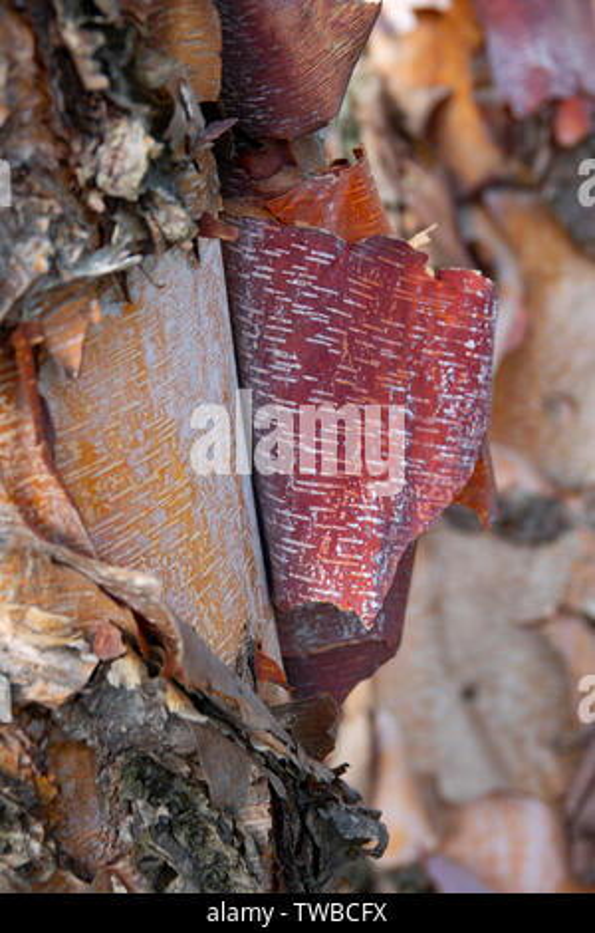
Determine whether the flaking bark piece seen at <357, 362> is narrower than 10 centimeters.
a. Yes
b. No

a. Yes

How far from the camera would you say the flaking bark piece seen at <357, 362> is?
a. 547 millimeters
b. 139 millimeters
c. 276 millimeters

c. 276 millimeters

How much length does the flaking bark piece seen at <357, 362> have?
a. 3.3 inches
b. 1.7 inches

a. 3.3 inches

